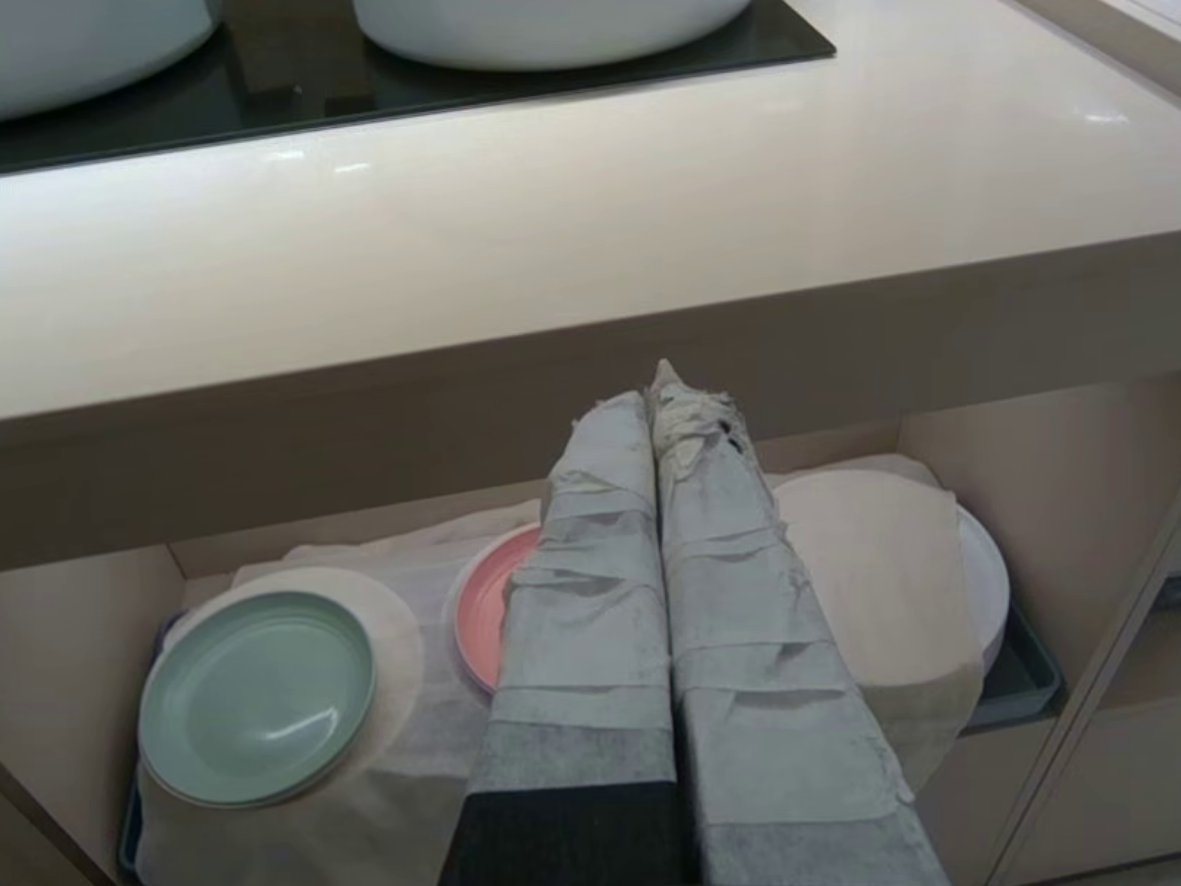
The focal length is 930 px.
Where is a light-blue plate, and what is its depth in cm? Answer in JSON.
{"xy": [261, 684], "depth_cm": 77.5}
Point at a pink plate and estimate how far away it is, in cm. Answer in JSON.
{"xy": [470, 604], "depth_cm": 80.8}
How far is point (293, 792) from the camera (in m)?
0.704
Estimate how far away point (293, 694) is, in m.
0.765
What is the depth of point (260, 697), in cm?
76.7
